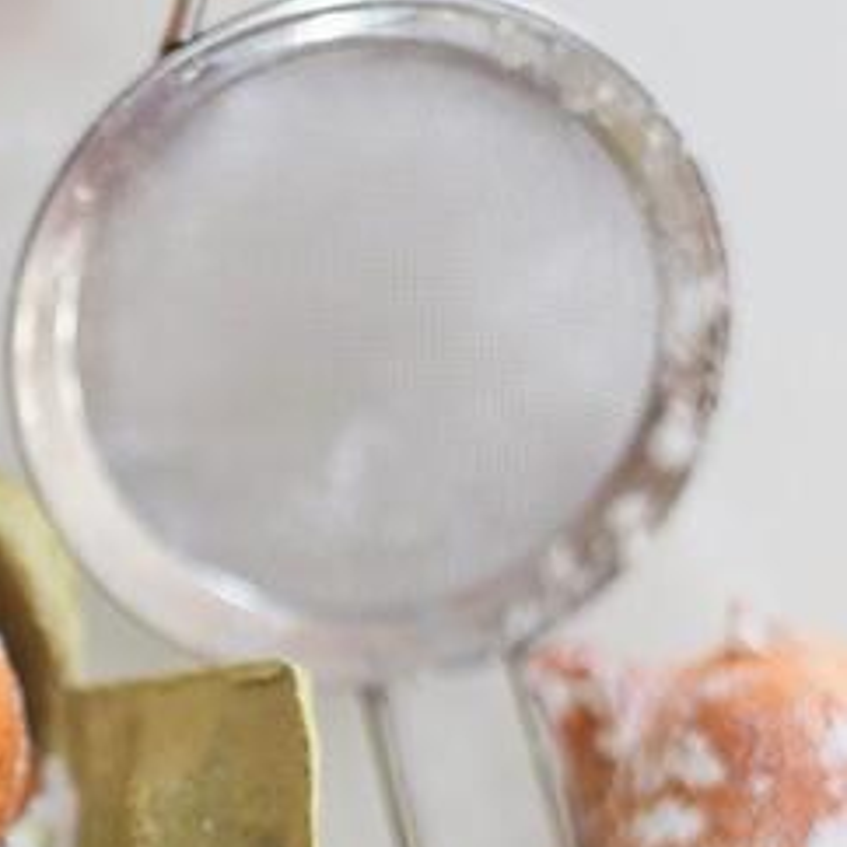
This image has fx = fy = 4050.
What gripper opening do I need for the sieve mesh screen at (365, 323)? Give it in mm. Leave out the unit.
69
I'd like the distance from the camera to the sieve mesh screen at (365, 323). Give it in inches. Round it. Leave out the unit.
19
